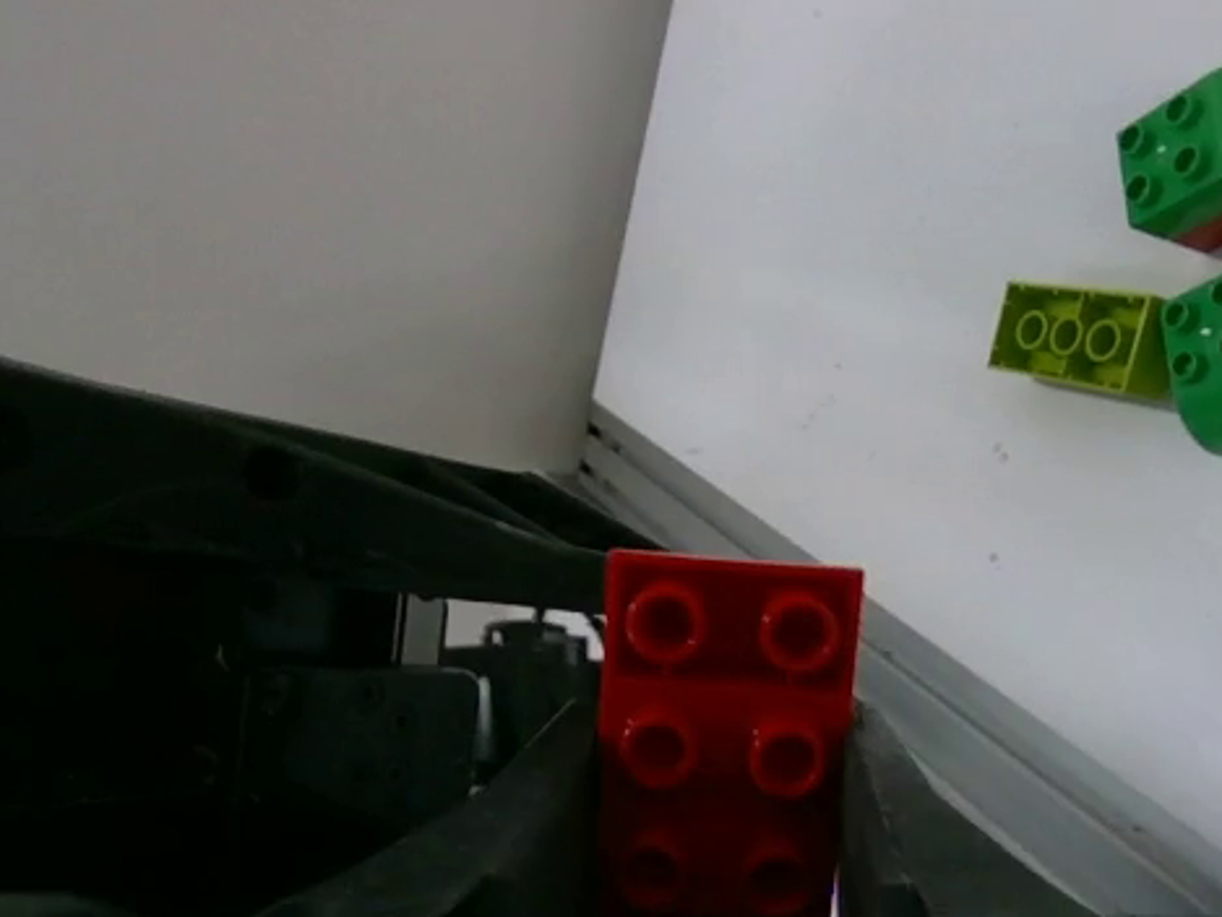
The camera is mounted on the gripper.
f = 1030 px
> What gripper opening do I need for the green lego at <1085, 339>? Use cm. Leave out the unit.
3.2
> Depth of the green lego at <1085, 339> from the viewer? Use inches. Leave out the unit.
13.3
